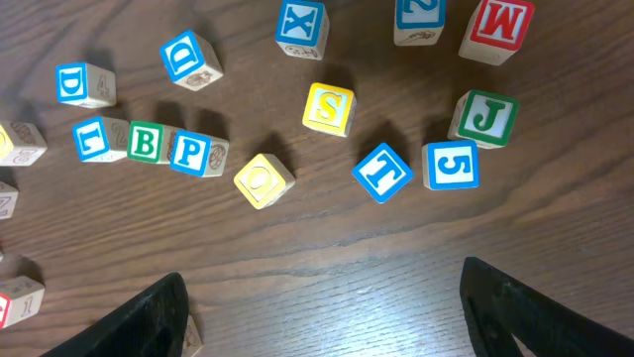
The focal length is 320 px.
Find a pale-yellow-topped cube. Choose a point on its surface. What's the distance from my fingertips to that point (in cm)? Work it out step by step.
Where the fingertips would meet: at (313, 295), depth ≈ 9.5 cm
Pale-yellow-topped cube: at (329, 113), depth ≈ 21.7 cm
Ahead = object depth - fingertip depth = 21.7 - 9.5 = 12.2 cm
Right of the fingertips ≈ 1.1 cm
Down from the fingertips ≈ -7.8 cm
Distance = sqrt(ahead^2 + right^2 + down^2) = sqrt(12.2^2 + 1.1^2 + (-7.8)^2) = 14.5 cm
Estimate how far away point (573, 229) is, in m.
0.22
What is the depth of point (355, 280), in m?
0.25
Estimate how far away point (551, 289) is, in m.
0.22
